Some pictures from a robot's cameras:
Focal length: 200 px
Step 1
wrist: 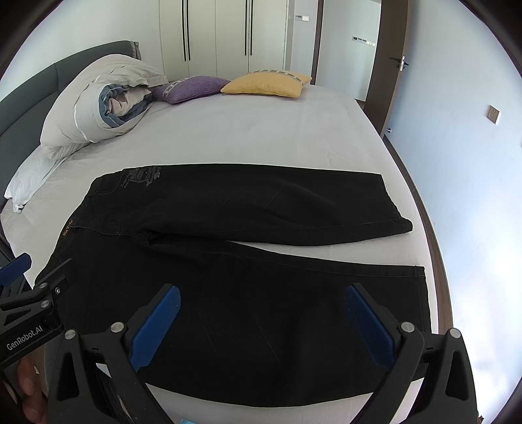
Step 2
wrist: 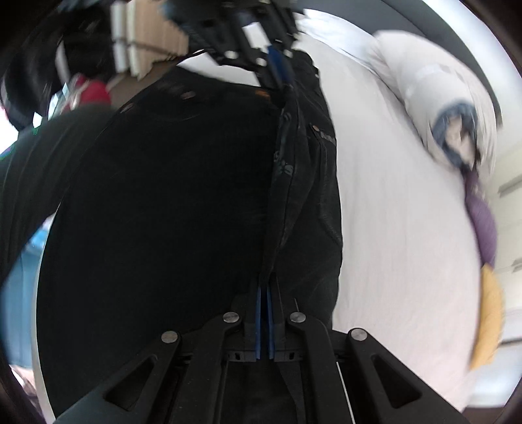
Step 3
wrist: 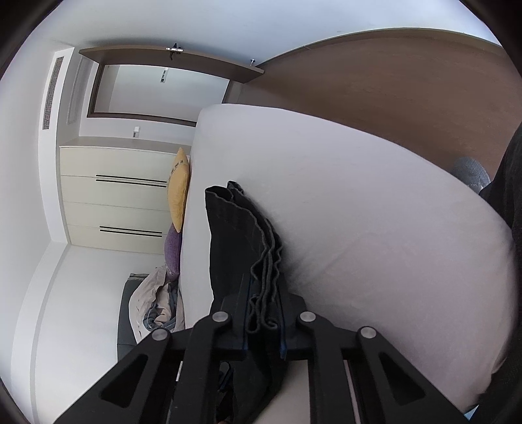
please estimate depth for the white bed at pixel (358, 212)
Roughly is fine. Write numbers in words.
thirteen centimetres

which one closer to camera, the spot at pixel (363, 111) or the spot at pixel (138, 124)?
the spot at pixel (363, 111)

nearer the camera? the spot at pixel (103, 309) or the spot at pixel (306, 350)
the spot at pixel (306, 350)

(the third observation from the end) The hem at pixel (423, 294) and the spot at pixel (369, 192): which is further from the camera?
the spot at pixel (369, 192)

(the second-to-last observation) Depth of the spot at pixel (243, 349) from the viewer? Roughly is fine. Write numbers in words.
seven centimetres

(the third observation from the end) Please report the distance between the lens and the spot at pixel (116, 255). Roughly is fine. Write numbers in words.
twenty-nine centimetres

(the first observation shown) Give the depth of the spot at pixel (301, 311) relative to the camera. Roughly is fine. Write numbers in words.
twenty-five centimetres

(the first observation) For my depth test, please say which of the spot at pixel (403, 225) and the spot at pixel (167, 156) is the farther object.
the spot at pixel (167, 156)

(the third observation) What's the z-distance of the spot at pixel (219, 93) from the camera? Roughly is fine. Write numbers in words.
two hundred eighty-eight centimetres

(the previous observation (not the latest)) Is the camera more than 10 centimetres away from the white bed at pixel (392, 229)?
yes

